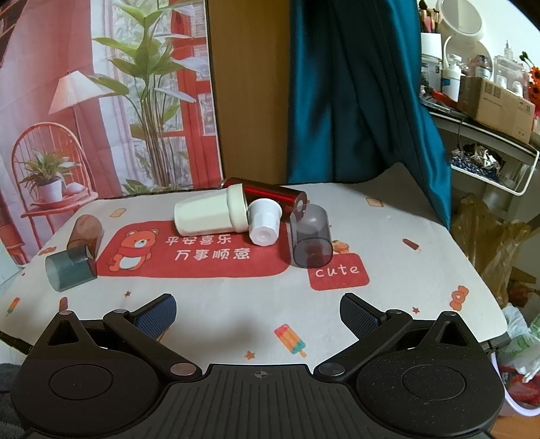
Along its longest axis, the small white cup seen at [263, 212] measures 3.3 inches.
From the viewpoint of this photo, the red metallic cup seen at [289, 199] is 18.2 inches away.
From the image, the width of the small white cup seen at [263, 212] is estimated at 2.1 inches.
